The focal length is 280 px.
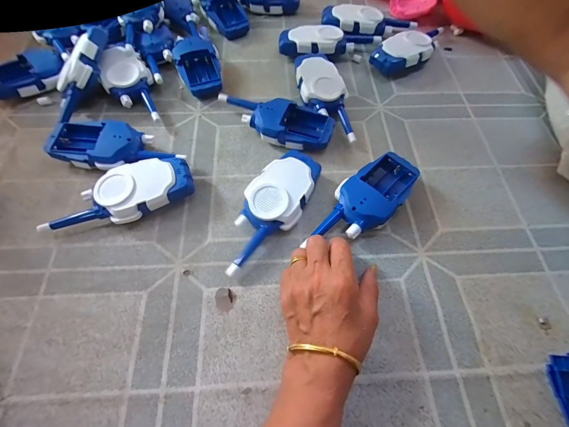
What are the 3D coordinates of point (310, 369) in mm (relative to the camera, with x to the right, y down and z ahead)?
(21, 126, 225)

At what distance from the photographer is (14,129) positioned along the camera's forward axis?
1.204 feet

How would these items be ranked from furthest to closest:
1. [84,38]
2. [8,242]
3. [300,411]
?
[84,38] → [8,242] → [300,411]

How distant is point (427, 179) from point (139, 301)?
0.369m

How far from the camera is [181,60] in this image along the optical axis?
0.408m

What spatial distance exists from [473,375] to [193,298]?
0.918 ft

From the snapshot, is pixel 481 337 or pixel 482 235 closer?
pixel 481 337

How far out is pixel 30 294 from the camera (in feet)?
0.926

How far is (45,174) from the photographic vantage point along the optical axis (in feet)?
1.137

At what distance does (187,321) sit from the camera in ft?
0.920

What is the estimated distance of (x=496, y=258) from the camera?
1.028 ft

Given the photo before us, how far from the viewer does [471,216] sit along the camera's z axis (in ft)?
1.117

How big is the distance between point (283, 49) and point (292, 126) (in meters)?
0.157

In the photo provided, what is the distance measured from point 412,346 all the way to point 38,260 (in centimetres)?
39.7

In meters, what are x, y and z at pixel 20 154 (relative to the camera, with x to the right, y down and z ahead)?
(-0.332, -0.074, 0.351)

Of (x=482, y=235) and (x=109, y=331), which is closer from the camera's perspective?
(x=109, y=331)

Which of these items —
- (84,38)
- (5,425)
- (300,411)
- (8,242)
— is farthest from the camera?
(84,38)

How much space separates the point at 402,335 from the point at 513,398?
102mm

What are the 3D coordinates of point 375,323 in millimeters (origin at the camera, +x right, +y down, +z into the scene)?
(82, 100, 254)

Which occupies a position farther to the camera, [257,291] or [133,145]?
[133,145]

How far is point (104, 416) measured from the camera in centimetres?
24.0

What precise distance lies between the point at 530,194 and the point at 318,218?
0.269 metres

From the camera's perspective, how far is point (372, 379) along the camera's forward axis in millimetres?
258
